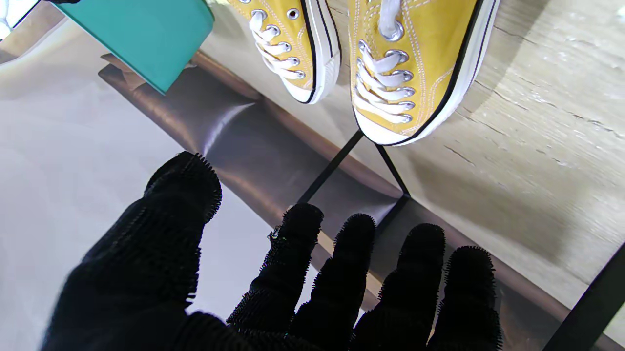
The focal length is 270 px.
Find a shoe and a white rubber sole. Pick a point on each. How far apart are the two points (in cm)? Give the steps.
Shoe: at (291, 23), depth ≈ 20.6 cm
White rubber sole: at (381, 135), depth ≈ 23.1 cm
Gap in the image plane ≈ 11.2 cm
Depth gap = 23.1 - 20.6 = 2.5 cm
Distance = √(gap in the image plane² + depth gap²) = √(11.2² + 2.5²) = 11.5 cm
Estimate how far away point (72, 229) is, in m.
0.601
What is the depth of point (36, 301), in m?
0.564
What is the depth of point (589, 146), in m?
0.164
